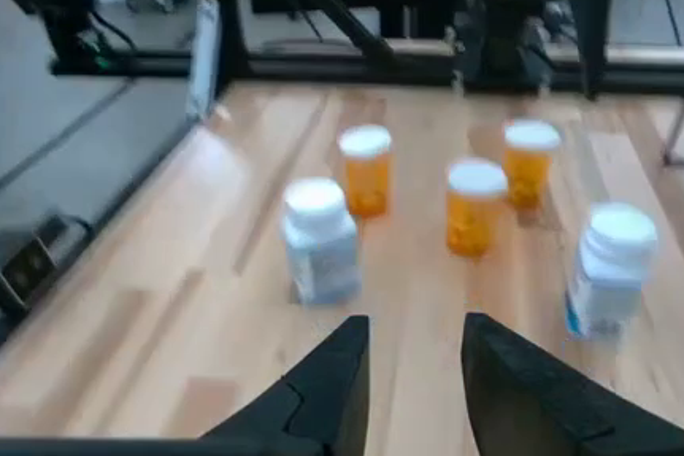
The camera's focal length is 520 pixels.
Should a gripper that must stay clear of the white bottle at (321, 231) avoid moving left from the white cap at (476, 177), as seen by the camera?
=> Yes
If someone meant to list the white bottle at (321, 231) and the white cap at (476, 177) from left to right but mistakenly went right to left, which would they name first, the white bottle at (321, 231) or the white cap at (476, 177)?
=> The white cap
